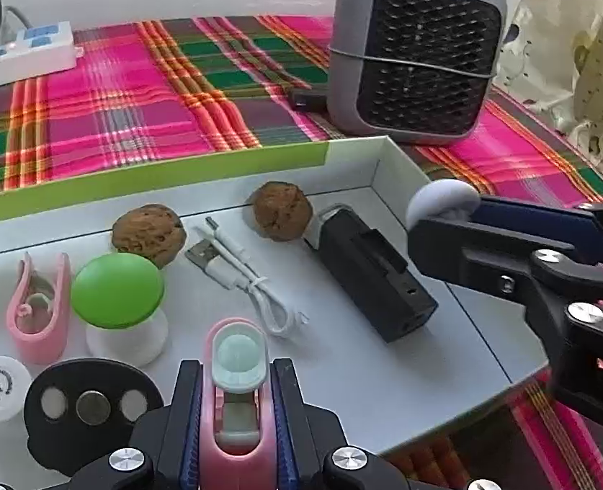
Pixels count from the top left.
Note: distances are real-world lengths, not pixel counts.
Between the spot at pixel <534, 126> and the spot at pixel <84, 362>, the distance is 44.3 centimetres.
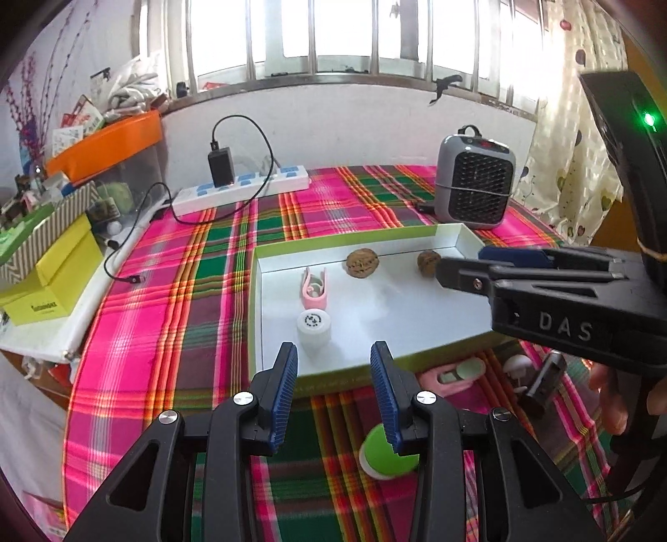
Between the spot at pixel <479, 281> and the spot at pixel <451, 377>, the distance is 8.1 centimetres.
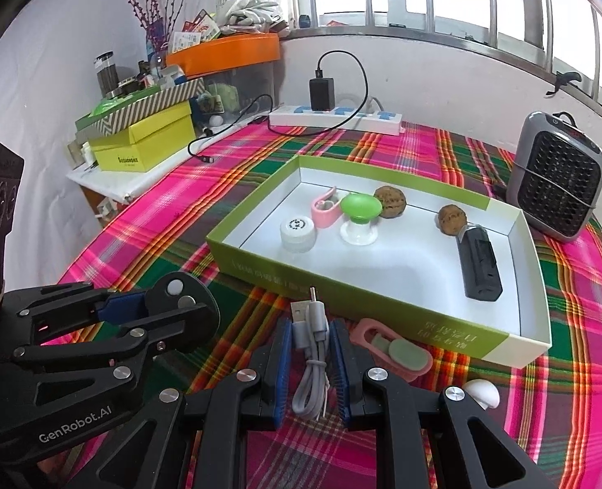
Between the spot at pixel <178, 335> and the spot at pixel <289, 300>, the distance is 8.3 centimetres.
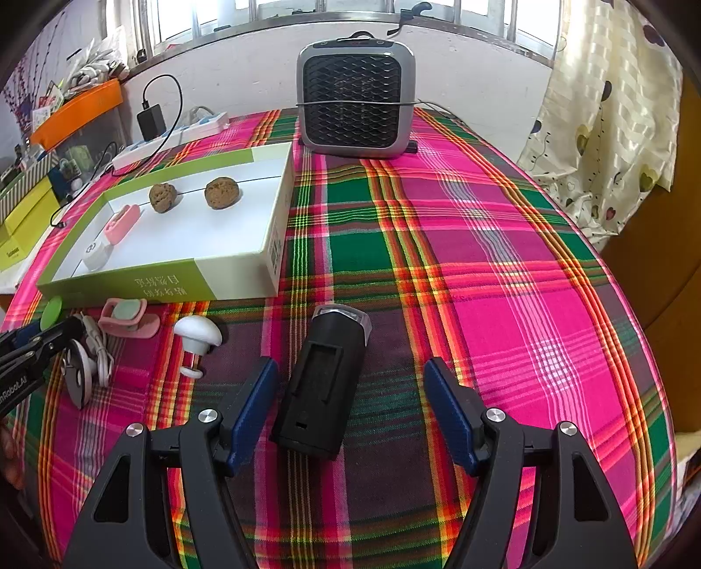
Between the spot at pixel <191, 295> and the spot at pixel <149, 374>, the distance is 5.4 centimetres.
